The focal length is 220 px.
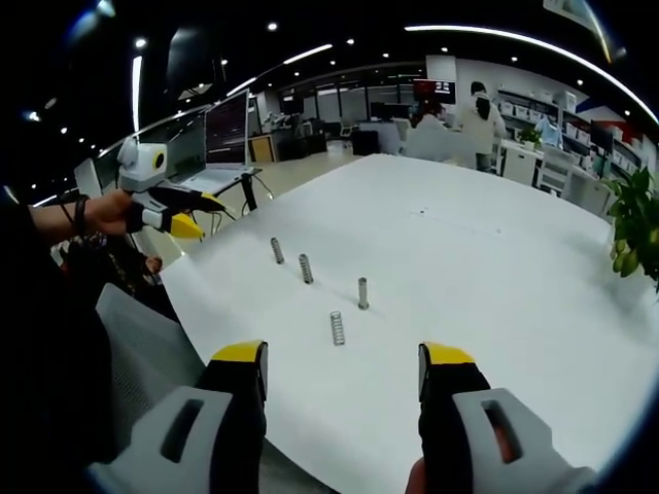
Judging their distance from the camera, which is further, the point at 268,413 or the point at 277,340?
the point at 277,340

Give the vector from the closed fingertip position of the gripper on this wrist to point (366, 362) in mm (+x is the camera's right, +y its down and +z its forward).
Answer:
(32, 83, 130)

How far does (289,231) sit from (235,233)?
6.95 inches

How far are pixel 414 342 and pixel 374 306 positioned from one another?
0.088 m

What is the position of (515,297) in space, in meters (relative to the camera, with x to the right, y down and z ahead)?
(0.315, 0.083, 0.287)

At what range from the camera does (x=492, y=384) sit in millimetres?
188

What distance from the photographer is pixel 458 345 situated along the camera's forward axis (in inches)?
9.84

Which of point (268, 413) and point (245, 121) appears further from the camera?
point (245, 121)

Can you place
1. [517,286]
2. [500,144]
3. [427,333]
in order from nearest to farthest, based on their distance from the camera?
[427,333] < [517,286] < [500,144]

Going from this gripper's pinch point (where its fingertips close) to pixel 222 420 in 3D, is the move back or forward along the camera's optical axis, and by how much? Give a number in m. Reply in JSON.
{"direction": "back", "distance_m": 0.081}

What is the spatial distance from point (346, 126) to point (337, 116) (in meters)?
0.382

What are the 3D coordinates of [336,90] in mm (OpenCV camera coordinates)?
(-55, -4243, 4588)

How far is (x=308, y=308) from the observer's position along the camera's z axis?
34.0 centimetres

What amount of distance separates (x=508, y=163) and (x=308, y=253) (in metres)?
2.842

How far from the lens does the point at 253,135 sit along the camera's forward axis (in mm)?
4811

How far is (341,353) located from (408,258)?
0.228m

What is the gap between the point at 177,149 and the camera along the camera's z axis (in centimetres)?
417.6

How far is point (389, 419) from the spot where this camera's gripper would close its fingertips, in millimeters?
154

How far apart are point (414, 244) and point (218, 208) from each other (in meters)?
0.384

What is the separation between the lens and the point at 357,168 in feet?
3.120

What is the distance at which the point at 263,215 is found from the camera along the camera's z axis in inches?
25.44

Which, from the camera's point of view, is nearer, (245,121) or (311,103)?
(245,121)

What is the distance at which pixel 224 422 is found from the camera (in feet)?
0.145

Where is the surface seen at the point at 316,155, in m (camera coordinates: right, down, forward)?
(-0.508, -2.247, 4.767)

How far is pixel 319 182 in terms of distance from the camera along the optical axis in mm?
830

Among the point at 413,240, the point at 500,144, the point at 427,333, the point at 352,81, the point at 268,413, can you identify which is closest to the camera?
the point at 268,413

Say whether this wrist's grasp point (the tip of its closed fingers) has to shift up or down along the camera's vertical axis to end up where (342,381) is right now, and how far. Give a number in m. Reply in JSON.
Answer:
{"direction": "down", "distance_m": 0.100}
